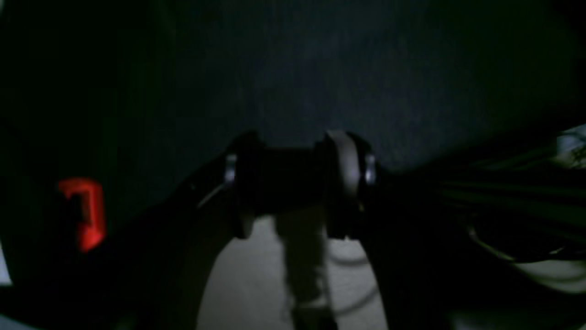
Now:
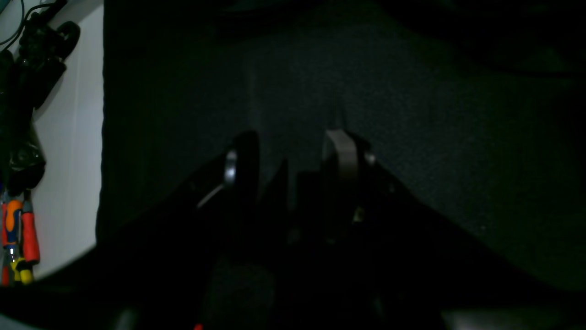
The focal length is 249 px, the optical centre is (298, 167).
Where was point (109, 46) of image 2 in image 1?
out of view
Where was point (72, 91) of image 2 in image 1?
out of view
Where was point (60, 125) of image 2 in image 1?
out of view
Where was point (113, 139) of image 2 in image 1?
out of view
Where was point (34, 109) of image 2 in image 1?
out of view
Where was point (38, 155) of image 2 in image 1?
out of view
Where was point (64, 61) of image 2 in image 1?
out of view
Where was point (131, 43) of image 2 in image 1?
out of view
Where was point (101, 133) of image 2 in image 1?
out of view
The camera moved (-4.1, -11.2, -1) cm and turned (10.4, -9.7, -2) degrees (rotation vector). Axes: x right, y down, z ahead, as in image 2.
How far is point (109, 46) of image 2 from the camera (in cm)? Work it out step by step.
Same point in image 1: out of view, so can't triangulate
Estimated depth ≈ 38.4 cm
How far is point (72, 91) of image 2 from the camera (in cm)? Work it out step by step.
Same point in image 1: out of view, so can't triangulate
Estimated depth ≈ 39.7 cm
